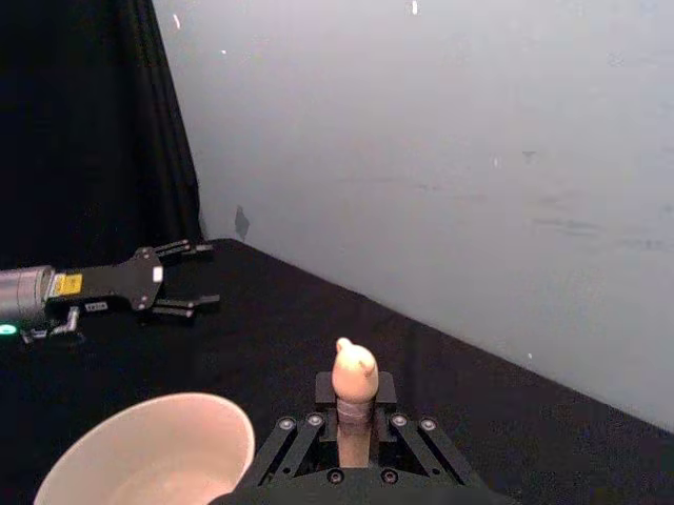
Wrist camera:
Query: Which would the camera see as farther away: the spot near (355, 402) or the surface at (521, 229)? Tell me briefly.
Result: It's the surface at (521, 229).
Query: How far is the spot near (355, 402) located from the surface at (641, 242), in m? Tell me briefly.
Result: Around 0.303 metres, point to point.
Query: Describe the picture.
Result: A gripper holds a small pale object with a rounded top near a whitish bowl on a black surface, with another robot gripper at the left and a grey wall behind.
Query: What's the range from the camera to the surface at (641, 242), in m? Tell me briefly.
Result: I'd estimate 0.323 metres.
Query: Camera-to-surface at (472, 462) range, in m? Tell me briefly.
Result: The surface at (472, 462) sits about 0.326 metres away.
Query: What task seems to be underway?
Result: A robot gripper seems to be holding a small object, perhaps to move or place it.
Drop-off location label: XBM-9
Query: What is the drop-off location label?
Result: The drop-off location label is XBM-9.
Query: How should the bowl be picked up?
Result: Grip it gently by the rim and keep it level so it doesn't tip.
